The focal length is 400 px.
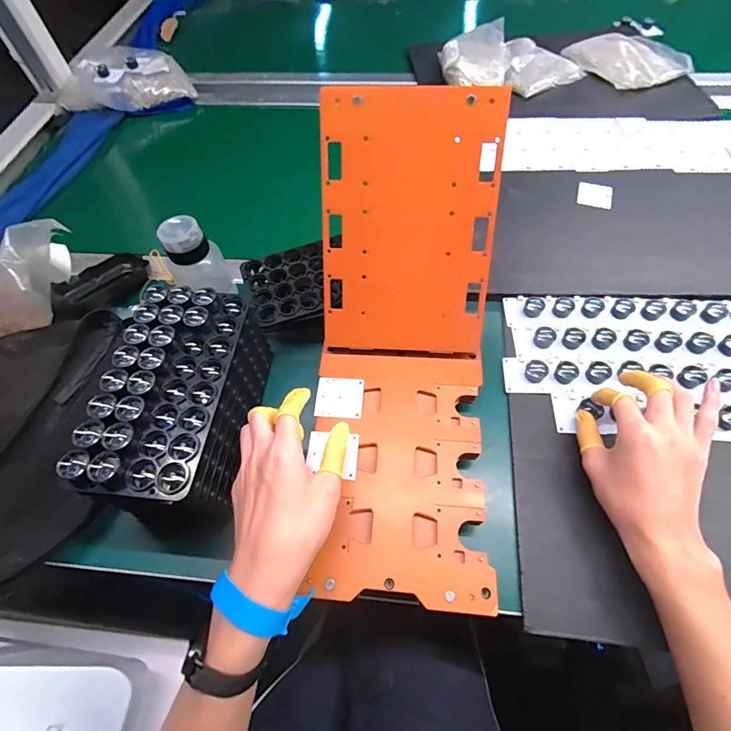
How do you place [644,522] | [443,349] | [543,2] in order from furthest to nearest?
[543,2], [443,349], [644,522]

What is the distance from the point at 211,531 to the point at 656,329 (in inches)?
20.56

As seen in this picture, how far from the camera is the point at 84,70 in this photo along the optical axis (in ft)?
2.429

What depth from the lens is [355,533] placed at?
34.4 centimetres

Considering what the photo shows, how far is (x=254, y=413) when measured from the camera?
34.6 cm

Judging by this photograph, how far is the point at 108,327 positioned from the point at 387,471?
34.7 cm

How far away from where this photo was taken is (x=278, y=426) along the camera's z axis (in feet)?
1.065

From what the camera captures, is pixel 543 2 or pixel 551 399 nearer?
pixel 551 399

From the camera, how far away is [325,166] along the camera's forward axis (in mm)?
362

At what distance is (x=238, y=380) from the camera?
0.379 metres

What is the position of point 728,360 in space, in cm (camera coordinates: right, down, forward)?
(39.6, -0.5, 43.7)

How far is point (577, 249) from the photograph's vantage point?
532 mm

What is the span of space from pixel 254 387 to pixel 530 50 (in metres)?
0.830

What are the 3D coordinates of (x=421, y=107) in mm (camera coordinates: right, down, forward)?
(47, -220, 341)

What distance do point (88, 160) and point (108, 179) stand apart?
0.325ft

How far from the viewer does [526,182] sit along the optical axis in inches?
22.87

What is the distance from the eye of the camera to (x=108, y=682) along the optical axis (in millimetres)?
414

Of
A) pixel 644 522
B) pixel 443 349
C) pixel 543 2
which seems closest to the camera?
pixel 644 522

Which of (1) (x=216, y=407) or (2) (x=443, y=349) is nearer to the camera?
(1) (x=216, y=407)

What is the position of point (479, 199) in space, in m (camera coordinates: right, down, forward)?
(0.103, -0.150, 0.362)

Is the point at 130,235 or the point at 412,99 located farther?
the point at 130,235

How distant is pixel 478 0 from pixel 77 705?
5.016 ft

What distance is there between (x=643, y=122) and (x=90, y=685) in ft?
3.454
